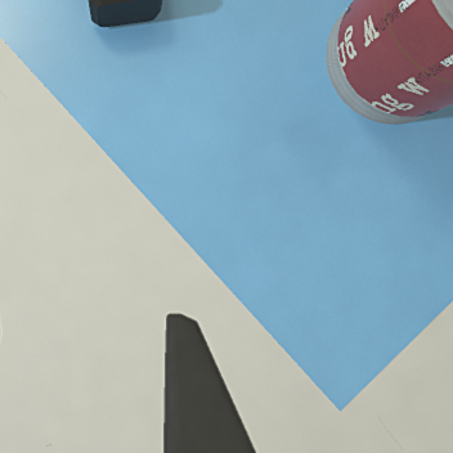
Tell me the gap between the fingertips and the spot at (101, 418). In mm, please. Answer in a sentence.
Measured at the fingertips, my distance to the spot at (101, 418) is 184 millimetres.
